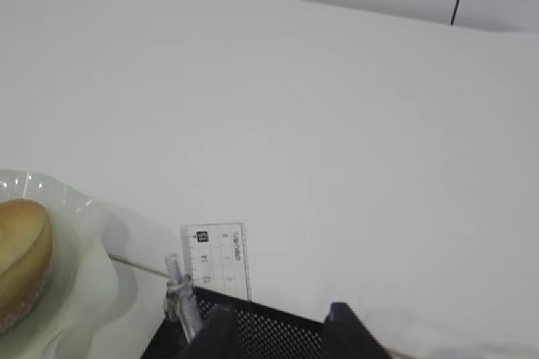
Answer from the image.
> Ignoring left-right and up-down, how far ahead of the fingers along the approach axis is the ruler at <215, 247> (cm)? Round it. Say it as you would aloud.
Nine centimetres.
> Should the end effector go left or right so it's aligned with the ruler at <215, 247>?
Left.
